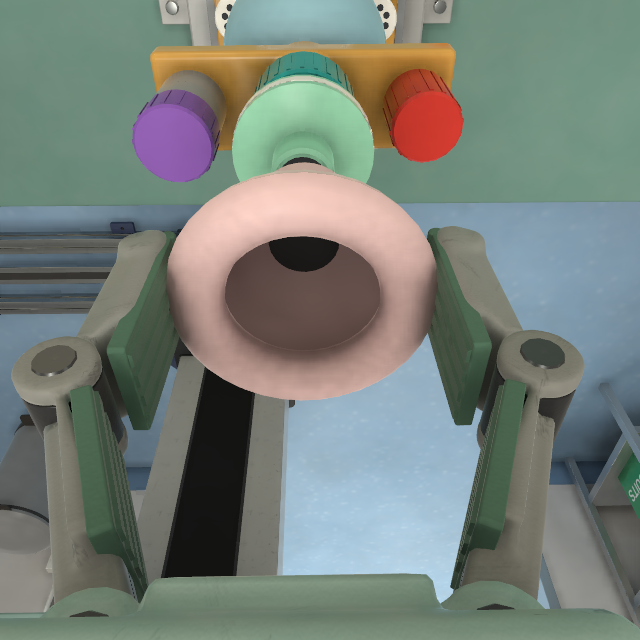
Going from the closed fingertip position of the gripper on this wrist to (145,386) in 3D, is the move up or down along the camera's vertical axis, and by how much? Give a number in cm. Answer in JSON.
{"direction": "down", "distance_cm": 2.0}

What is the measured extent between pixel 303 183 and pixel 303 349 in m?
0.059

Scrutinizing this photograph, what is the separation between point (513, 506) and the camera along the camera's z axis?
0.077 meters

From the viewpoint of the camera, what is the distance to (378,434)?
6.482 feet

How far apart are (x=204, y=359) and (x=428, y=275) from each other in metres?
0.059

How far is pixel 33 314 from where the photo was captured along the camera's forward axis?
160.3 centimetres

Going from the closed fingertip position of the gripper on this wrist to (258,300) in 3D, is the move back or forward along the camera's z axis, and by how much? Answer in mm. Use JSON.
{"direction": "forward", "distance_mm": 23}

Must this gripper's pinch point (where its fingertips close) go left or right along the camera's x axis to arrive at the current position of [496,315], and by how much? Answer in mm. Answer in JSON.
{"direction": "right", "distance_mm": 39}

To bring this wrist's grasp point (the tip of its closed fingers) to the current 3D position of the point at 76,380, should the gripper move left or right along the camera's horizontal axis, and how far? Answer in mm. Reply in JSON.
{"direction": "left", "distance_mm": 38}

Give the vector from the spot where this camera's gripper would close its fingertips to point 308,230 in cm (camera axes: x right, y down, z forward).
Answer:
(0.2, -1.2, -2.1)

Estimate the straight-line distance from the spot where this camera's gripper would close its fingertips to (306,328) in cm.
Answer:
2.6

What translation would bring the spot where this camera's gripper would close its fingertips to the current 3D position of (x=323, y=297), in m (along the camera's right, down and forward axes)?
(0.005, 0.000, 0.025)

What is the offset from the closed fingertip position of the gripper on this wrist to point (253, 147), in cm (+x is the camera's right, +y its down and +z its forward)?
(-2.0, -5.5, 6.0)

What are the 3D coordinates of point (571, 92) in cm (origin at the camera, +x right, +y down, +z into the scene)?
(21.4, -19.3, 46.7)

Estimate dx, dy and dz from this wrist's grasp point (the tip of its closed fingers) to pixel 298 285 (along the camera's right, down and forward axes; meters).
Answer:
(-0.002, -0.004, 0.026)

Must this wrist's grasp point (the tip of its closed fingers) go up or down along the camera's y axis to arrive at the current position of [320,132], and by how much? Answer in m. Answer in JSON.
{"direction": "up", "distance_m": 0.059}

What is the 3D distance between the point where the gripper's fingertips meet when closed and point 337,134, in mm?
82

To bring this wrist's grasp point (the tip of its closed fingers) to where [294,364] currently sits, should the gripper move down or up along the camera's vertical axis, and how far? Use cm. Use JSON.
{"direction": "down", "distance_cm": 1.8}

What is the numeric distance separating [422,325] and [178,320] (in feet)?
0.191

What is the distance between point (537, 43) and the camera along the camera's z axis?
1.451ft
